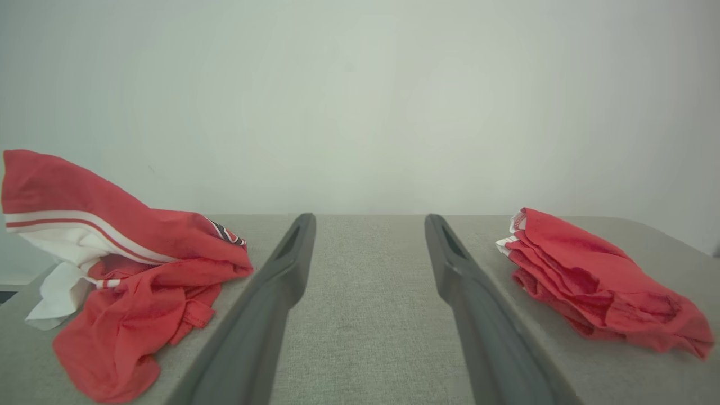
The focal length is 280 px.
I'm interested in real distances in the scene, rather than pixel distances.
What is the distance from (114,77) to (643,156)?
1283 millimetres

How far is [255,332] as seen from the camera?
0.064 m

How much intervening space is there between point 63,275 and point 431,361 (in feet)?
1.071

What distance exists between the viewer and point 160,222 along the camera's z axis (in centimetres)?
23.4

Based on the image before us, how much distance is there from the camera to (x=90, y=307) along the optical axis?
20.8 cm

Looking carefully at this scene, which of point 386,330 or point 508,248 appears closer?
point 386,330

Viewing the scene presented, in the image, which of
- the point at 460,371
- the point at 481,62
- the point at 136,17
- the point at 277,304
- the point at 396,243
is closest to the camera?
the point at 277,304

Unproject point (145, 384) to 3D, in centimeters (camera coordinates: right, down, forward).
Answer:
(-15.4, 12.5, 18.6)

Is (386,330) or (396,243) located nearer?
(386,330)

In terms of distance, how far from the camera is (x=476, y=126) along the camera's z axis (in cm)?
61.7

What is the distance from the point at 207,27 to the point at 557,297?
66.4cm

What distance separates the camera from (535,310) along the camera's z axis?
282 millimetres

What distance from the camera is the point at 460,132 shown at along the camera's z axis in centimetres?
61.9

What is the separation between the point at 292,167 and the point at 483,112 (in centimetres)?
44.9

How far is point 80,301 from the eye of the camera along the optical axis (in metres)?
0.233

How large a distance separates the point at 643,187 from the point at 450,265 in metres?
1.061

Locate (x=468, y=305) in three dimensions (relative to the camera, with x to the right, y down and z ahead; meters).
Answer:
(0.030, 0.025, 0.073)

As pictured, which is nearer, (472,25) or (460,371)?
(460,371)

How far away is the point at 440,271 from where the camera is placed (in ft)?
0.287

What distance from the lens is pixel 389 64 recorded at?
54.4 centimetres

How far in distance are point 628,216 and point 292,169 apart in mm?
1002

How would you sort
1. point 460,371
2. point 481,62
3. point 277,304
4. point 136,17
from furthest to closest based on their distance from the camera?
point 481,62, point 136,17, point 460,371, point 277,304

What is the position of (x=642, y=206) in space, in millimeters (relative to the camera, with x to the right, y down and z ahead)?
(873, -20, 783)
